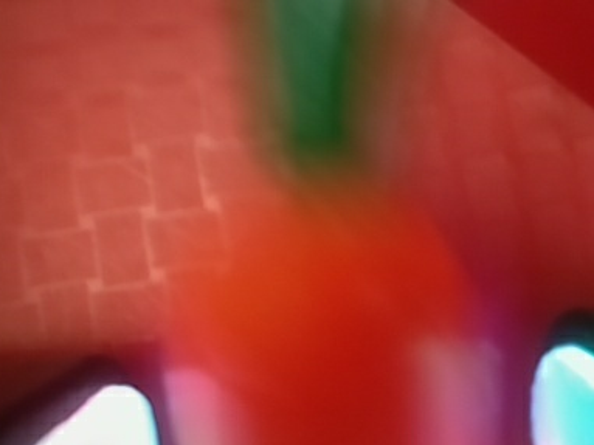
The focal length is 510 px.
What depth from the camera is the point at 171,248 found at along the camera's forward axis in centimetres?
6.9

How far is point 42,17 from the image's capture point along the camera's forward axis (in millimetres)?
70

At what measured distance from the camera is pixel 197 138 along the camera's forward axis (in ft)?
0.23

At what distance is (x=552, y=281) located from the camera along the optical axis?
7.0cm

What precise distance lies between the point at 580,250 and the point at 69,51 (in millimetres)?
77

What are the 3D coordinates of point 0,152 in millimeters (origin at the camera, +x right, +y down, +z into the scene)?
(-39, -9, 70)

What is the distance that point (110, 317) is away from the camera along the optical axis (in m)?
0.07

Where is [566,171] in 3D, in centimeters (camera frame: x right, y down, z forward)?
(4.0, -0.7, 7.1)

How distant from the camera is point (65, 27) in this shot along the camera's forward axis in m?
0.07

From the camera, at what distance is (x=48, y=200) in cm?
7.0

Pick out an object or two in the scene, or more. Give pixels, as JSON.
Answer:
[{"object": "carrot", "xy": [329, 400]}]

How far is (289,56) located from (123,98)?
2.3cm

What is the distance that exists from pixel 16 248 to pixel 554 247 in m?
0.07

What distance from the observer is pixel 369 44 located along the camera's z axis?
0.07 metres

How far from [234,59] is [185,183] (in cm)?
1.8
